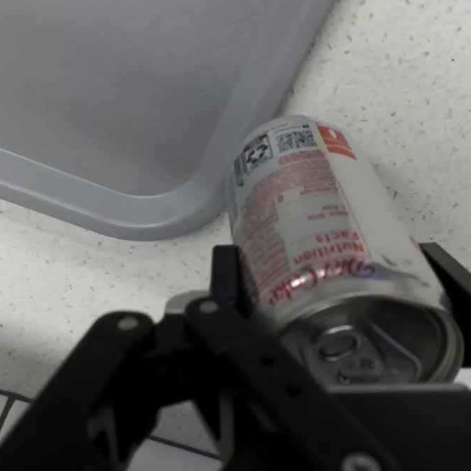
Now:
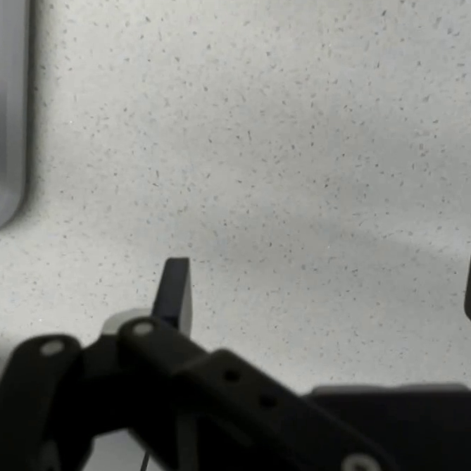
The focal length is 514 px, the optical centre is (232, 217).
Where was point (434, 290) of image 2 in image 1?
out of view
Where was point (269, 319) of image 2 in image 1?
hidden
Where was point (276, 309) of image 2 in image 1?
hidden
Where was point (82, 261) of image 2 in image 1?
hidden
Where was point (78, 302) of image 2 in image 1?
hidden
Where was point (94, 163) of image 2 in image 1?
hidden
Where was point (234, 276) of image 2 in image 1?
hidden
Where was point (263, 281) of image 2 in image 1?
hidden
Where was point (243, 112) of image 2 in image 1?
out of view
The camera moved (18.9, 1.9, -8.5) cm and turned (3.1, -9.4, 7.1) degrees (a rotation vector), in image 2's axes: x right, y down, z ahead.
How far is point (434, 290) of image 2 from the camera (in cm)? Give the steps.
Same point in image 1: out of view, so can't triangulate
Depth by eye ≈ 38.4 cm
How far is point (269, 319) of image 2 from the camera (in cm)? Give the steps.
Same point in image 1: hidden, so can't triangulate
Depth by eye ≈ 41.3 cm
